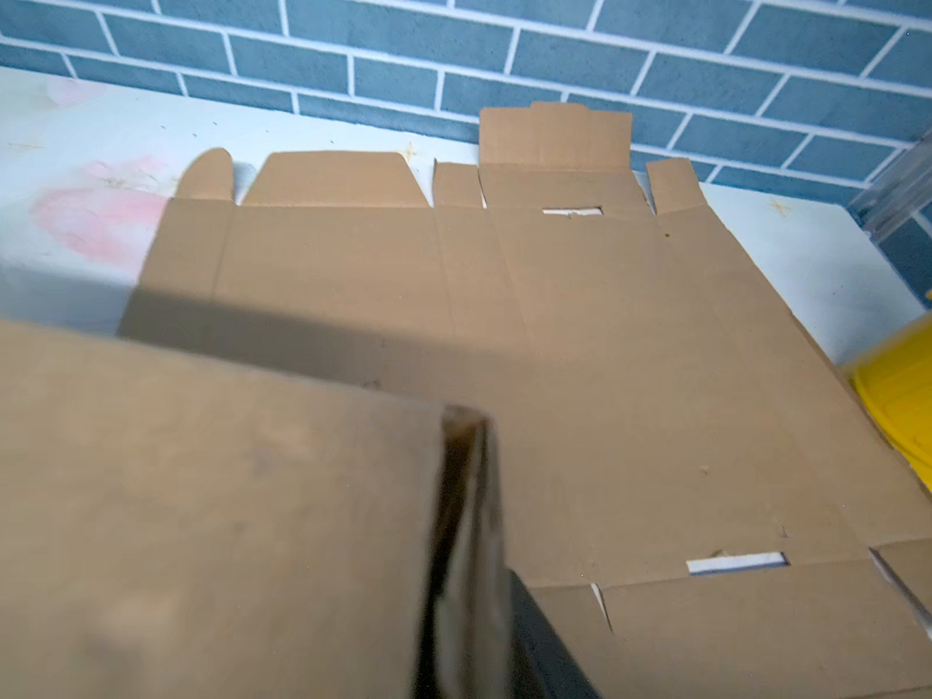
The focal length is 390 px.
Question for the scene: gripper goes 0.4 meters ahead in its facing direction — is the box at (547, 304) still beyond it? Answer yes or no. no
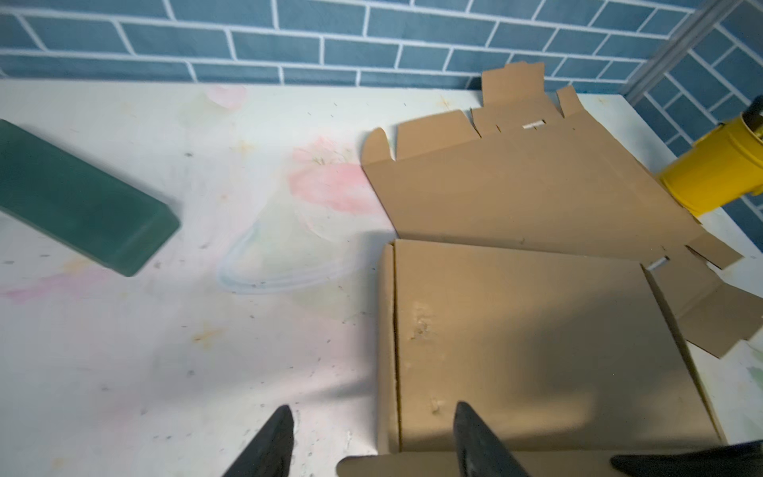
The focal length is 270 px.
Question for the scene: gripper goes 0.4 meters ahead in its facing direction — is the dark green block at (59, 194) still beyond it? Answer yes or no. no
